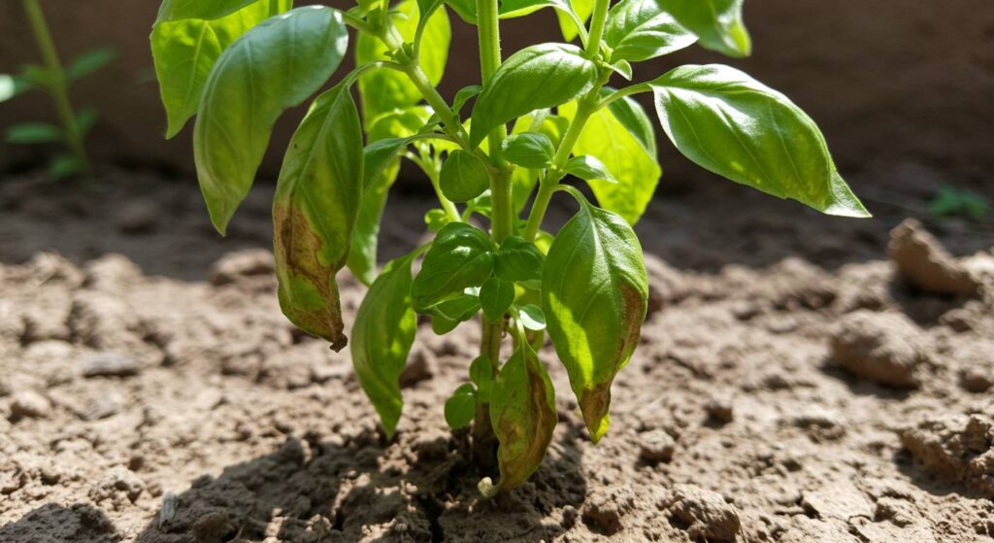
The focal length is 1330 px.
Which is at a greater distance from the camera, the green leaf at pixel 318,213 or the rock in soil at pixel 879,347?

The rock in soil is further.

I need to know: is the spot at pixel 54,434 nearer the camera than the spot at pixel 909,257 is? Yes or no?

Yes

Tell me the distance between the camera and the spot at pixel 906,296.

Depth: 0.49 m.

